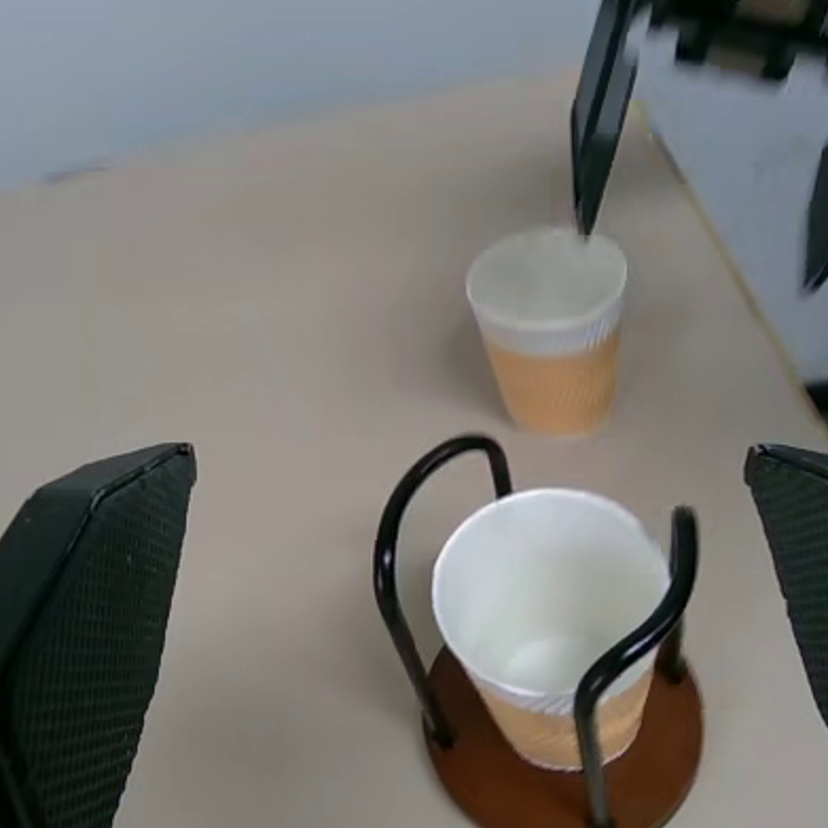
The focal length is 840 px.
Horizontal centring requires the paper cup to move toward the left.
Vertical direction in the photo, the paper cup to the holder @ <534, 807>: down.
